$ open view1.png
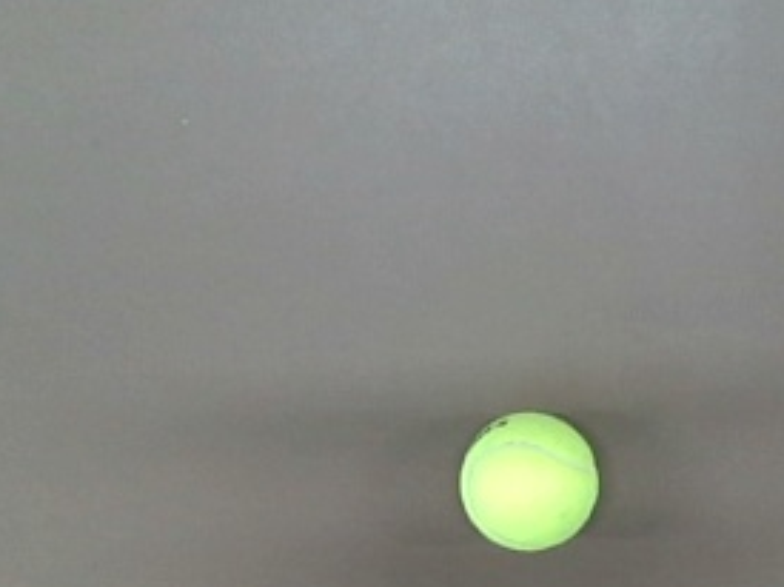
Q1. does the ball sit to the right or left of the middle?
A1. Right.

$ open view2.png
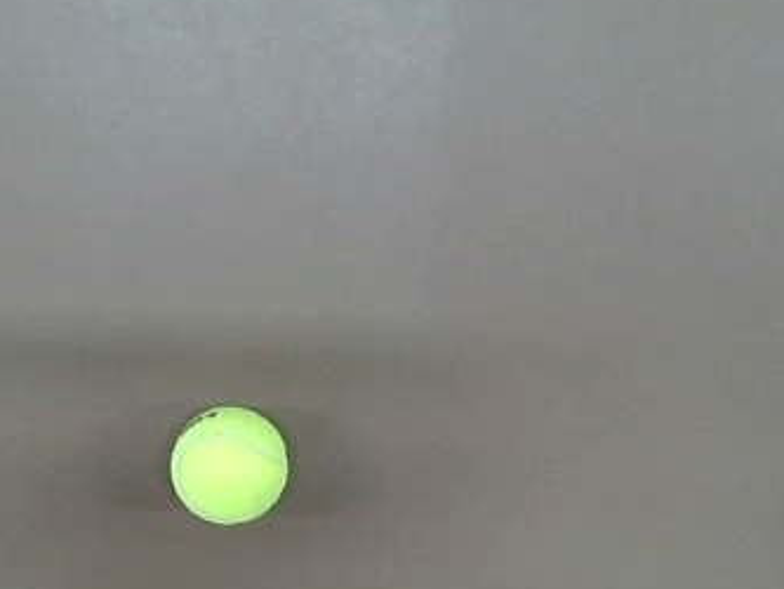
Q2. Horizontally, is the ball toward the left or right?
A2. Left.

